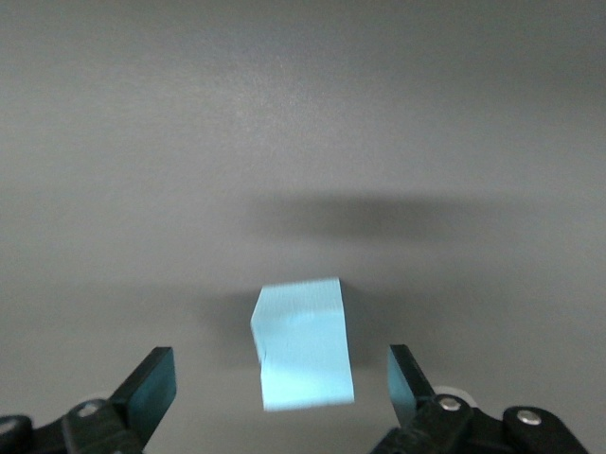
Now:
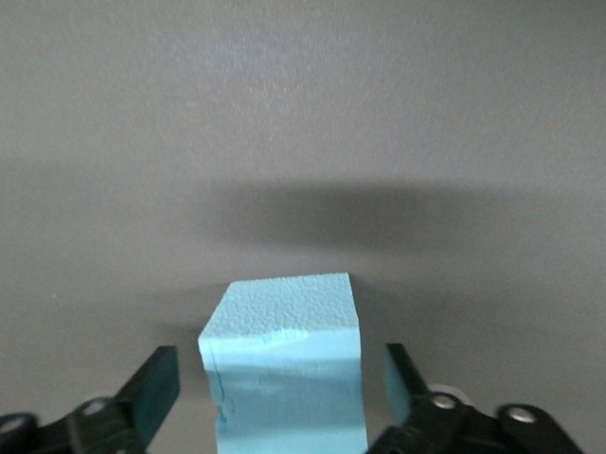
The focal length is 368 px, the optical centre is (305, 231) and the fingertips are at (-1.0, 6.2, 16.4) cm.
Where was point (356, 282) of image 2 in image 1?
[349, 284]
